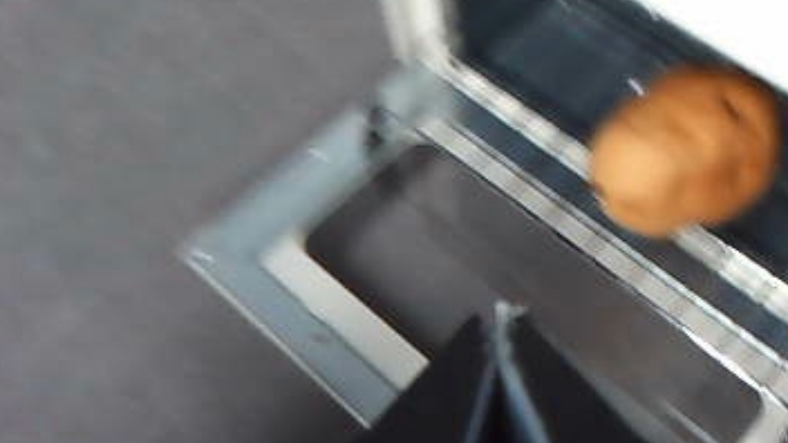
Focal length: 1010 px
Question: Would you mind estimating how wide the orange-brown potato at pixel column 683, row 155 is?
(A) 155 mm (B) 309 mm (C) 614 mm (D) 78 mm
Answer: D

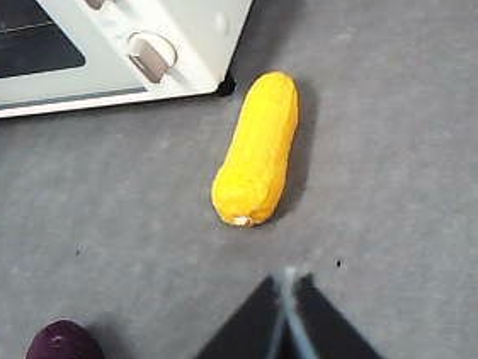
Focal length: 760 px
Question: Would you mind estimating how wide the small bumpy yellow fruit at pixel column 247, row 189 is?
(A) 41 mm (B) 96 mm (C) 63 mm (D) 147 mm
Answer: A

